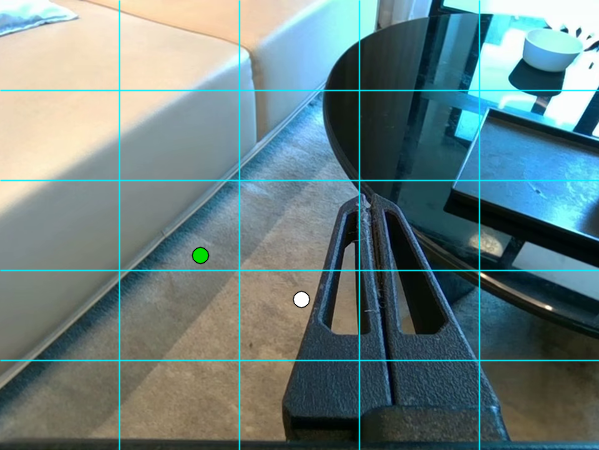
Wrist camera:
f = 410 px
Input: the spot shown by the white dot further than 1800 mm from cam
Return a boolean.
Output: False
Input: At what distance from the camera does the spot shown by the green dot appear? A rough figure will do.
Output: 1067 mm
